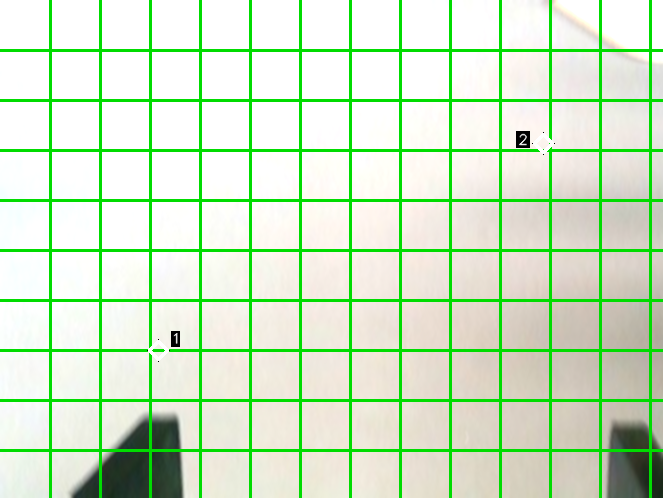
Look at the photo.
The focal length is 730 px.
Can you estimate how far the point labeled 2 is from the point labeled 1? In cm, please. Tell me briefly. A string stretched from the point labeled 1 to the point labeled 2 would measure 36.8 cm.
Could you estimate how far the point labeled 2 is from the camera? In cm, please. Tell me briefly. The point labeled 2 is at a depth of 54.7 cm.
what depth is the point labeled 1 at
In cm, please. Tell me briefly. In this image, the depth of the point labeled 1 is roughly 65.8 cm.
